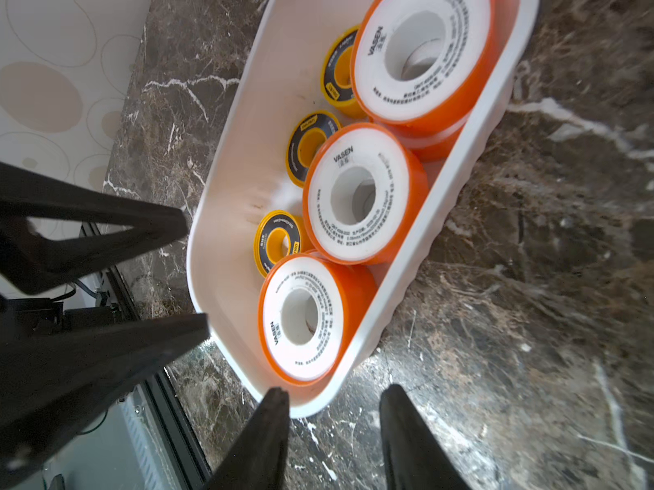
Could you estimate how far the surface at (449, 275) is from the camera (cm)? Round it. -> about 17 cm
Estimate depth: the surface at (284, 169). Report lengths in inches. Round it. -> about 10 in
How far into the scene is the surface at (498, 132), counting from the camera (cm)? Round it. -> about 16 cm
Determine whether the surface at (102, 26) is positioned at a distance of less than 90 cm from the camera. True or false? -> true
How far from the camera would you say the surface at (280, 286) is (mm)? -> about 181 mm
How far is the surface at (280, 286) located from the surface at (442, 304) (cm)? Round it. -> about 10 cm
